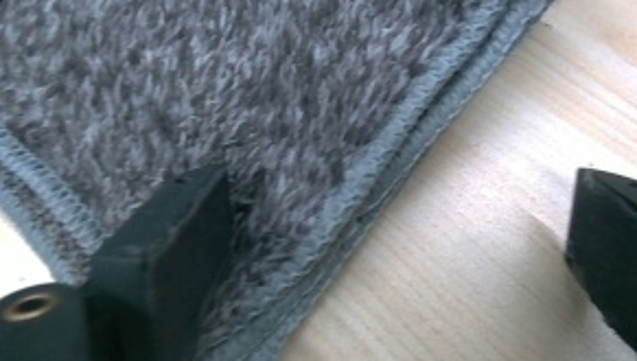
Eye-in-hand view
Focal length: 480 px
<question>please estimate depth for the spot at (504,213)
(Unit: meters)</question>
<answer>The camera is 0.104 m from the spot at (504,213).</answer>
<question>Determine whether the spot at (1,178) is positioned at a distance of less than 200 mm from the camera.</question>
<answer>Yes.</answer>
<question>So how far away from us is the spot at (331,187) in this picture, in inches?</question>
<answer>4.0 in.</answer>
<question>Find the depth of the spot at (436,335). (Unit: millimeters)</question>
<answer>I'd estimate 97 mm.</answer>
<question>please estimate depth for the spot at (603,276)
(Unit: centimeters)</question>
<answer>It's about 7.5 cm away.</answer>
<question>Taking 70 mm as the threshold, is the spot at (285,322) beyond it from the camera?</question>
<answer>Yes.</answer>
